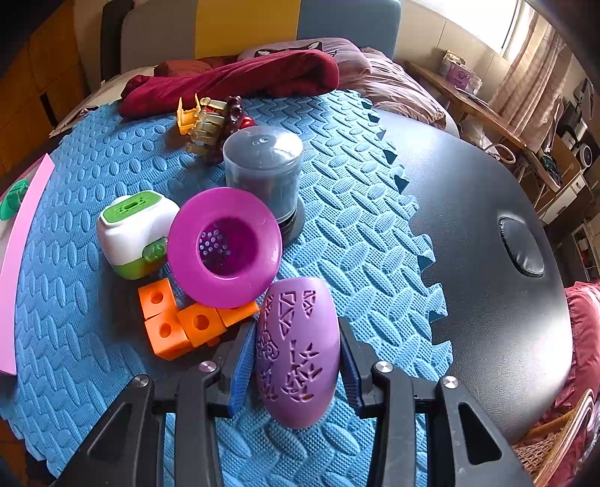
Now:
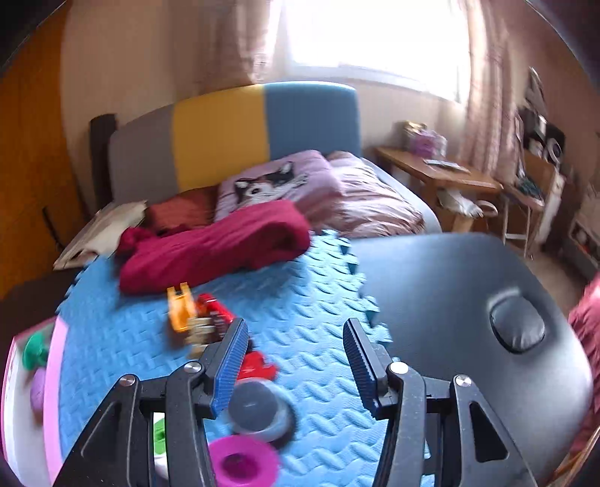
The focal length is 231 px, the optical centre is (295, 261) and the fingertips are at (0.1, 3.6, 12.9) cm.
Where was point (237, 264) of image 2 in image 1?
[255, 86]
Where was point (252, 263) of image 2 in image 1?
[271, 88]
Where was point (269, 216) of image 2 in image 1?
[298, 51]
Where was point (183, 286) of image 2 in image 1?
[194, 97]
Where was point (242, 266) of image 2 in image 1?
[261, 89]
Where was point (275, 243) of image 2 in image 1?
[302, 71]
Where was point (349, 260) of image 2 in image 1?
[371, 113]
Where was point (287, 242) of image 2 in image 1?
[313, 74]
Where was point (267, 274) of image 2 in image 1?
[286, 102]
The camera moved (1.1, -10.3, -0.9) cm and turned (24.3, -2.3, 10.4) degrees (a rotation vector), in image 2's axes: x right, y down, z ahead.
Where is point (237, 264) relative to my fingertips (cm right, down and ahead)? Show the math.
In image 1: (255, 86)
Lens distortion: too large to triangulate
Depth by eye: about 31.1 cm
Right of the camera: about -8.0 cm
Down from the camera: about 0.4 cm
Offset = (right, down, depth) - fingertips = (-8.0, 0.4, 31.1) - (0.1, 3.6, 12.9) = (-8.1, -3.2, 18.2) cm
Between the fingers? no
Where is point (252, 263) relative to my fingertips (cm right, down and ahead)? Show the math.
In image 1: (271, 88)
Lens distortion: too large to triangulate
Depth by eye: about 32.0 cm
Right of the camera = (x - centre x) * depth / focal length = (252 - 295) * 32.0 / 231 = -6.0 cm
Down from the camera = (y - centre y) * depth / focal length = (263 - 261) * 32.0 / 231 = 0.3 cm
Offset = (right, down, depth) - fingertips = (-6.0, 0.3, 32.0) - (0.1, 3.6, 12.9) = (-6.1, -3.3, 19.1) cm
Between the fingers? no
